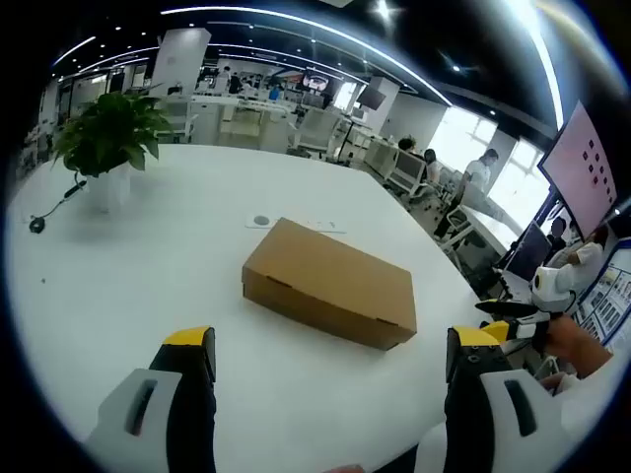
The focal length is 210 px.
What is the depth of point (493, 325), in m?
0.205
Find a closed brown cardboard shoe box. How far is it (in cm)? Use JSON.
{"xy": [330, 284], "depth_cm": 32.2}
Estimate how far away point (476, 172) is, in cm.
225.4
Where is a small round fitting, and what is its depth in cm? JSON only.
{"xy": [261, 221], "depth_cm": 52.8}
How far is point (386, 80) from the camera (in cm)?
500.5
